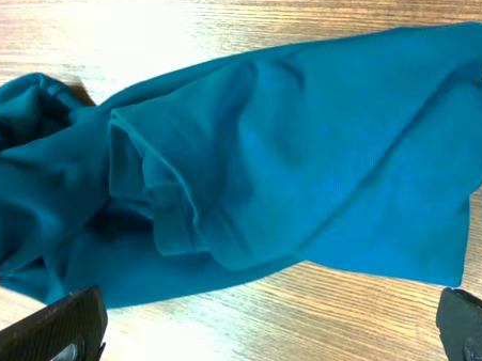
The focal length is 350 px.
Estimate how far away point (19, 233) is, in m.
0.233
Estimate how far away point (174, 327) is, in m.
0.304
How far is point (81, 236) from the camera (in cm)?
26.4
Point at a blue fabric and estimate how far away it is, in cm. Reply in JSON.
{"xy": [293, 153], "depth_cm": 20.1}
